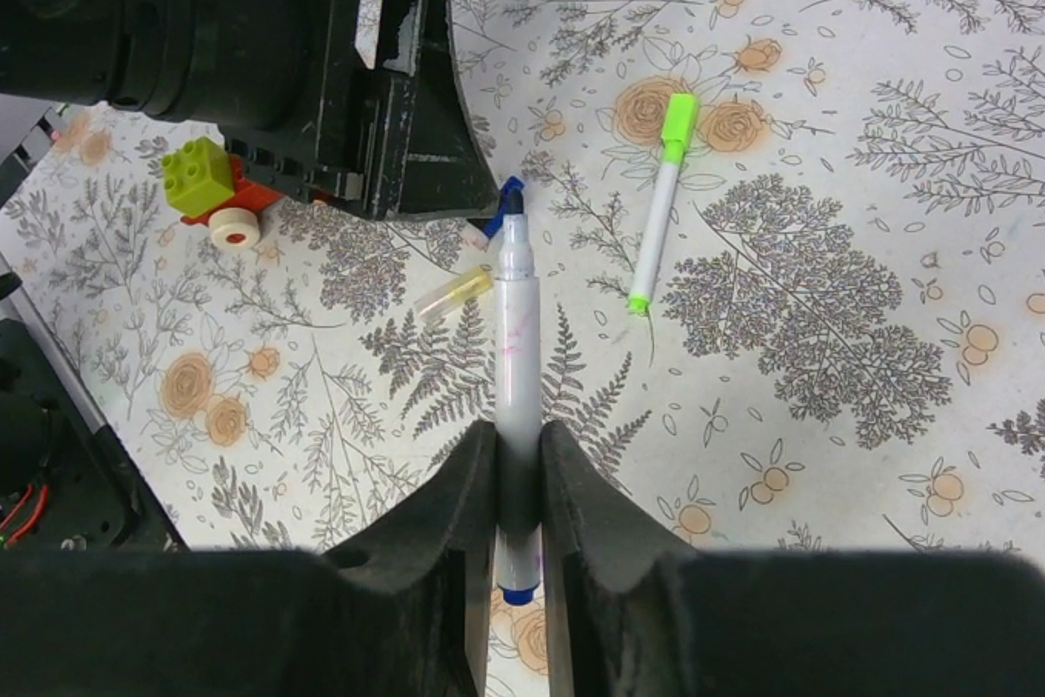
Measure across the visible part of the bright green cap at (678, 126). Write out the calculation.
Actual size: about 3.2 cm
Edge pixels: (670, 160), (686, 94)
Size in the image = sqrt((686 - 670)^2 + (160 - 94)^2) = 68 px
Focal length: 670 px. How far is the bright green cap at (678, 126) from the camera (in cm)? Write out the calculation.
Depth = focal length * actual size / size in the image = 670 * 3.2 / 68 = 31.5 cm
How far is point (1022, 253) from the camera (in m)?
0.260
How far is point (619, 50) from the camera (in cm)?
34.7
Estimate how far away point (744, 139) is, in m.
0.311
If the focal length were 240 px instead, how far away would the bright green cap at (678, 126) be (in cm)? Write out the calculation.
Depth = focal length * actual size / size in the image = 240 * 3.2 / 68 = 11.3 cm
